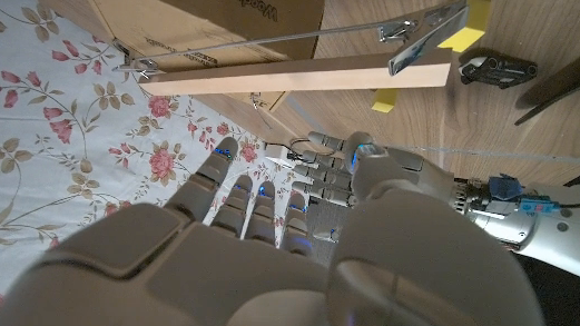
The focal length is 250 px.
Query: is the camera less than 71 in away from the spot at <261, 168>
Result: Yes
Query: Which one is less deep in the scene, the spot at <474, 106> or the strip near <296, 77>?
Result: It looks like the strip near <296, 77> is nearer.
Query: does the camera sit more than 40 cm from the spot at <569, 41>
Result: No
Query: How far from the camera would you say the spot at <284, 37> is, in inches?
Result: Somewhere near 8.6 in.
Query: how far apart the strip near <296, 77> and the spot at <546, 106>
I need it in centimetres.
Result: ~30.6 cm
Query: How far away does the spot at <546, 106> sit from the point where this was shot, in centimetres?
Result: Around 31.9 cm.
